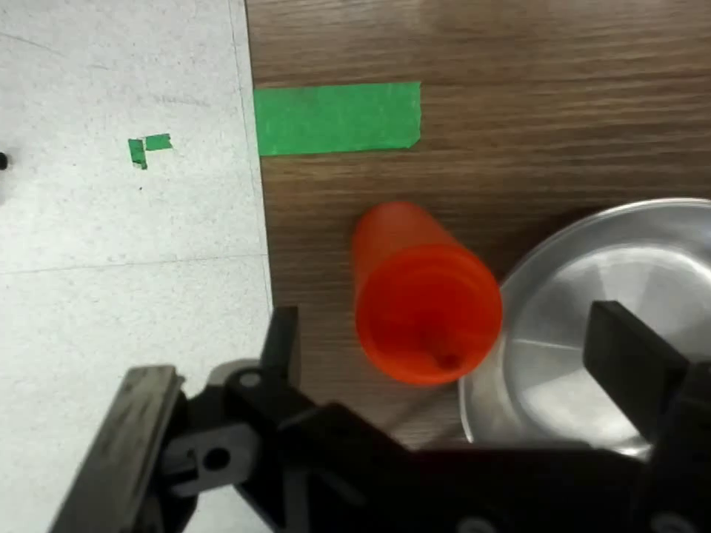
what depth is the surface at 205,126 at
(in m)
That's 0.888 meters.
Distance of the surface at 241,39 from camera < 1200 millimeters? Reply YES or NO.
YES
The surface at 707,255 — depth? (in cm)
Maybe 20.4 centimeters.
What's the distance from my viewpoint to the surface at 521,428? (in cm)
It's 22.8 centimeters away.
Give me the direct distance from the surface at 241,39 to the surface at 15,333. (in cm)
Looks like 68.2 centimeters.
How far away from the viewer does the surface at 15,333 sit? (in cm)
About 100.9 centimeters.
